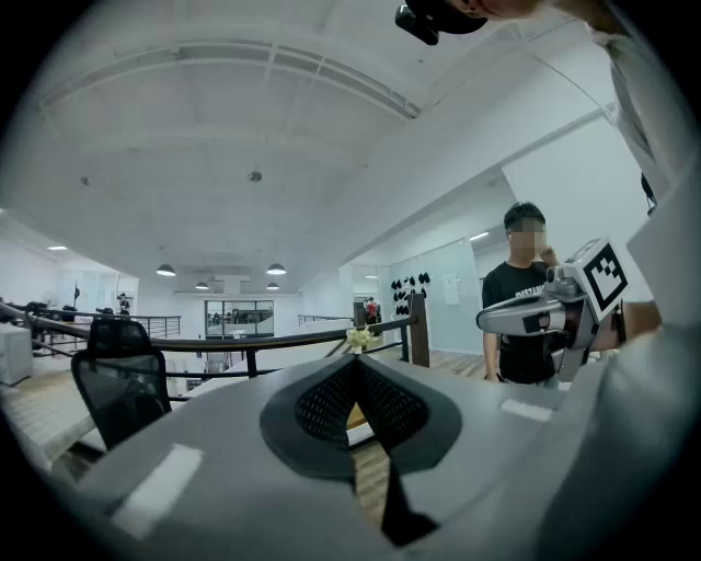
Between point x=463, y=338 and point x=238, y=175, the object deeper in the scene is point x=463, y=338.
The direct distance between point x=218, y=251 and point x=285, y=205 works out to 2.8 metres.
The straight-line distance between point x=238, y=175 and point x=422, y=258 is 4.3 metres.
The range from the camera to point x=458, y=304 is 3.1 metres.
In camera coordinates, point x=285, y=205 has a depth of 3.2 metres.
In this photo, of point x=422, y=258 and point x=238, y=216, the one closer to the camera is point x=238, y=216.
